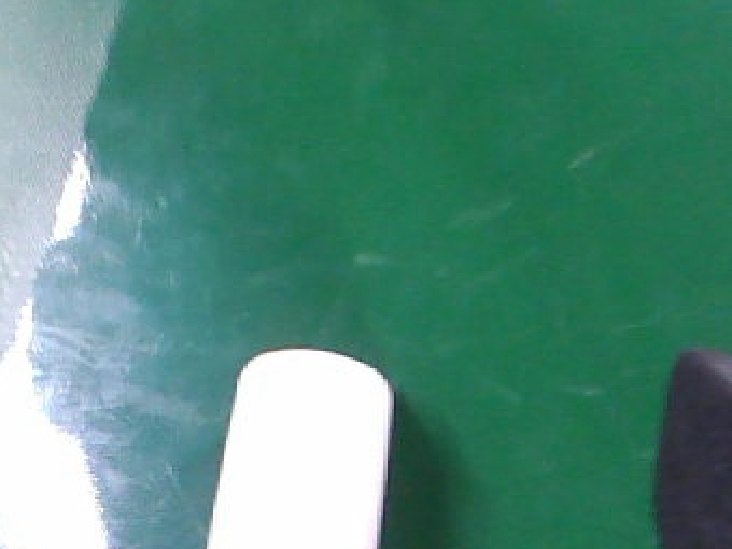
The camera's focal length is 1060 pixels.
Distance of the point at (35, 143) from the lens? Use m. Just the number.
0.334
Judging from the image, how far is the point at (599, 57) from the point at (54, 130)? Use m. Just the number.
0.176
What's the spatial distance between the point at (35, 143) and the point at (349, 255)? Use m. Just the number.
0.108
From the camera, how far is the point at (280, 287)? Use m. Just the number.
0.321
